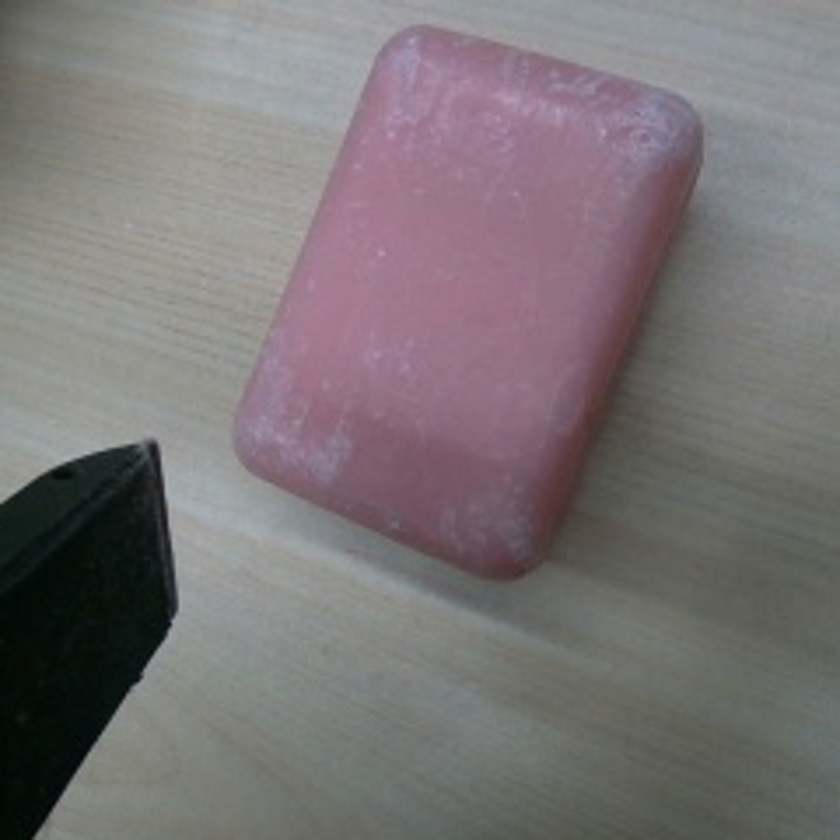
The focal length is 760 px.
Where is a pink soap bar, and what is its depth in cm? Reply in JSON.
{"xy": [474, 299], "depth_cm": 11.1}
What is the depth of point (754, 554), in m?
0.128
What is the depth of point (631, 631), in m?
0.131
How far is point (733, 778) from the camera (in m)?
0.126
